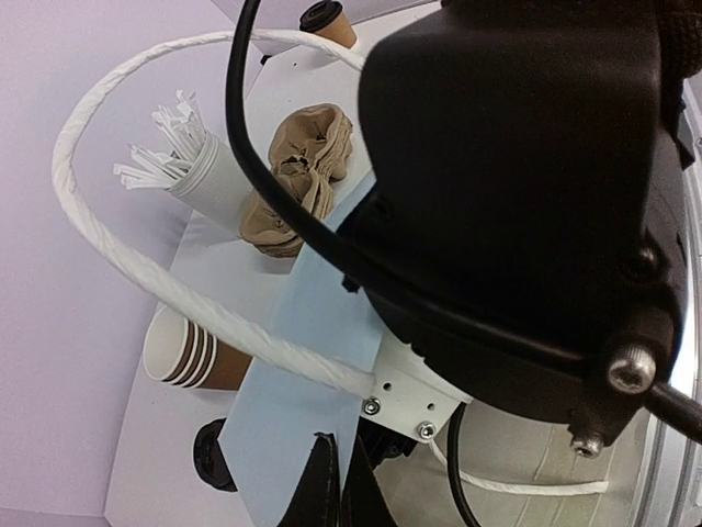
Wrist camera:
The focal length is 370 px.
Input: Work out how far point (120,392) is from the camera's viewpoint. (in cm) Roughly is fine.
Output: Approximately 60 cm.
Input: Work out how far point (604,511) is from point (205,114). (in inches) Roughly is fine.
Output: It's about 36 in.
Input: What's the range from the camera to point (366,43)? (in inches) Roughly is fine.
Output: Point (366,43) sits about 25 in away.
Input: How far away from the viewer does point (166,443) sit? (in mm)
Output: 493 mm, roughly.
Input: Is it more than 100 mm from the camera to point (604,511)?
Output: yes
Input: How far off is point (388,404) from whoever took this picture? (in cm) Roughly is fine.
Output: About 13 cm from the camera.
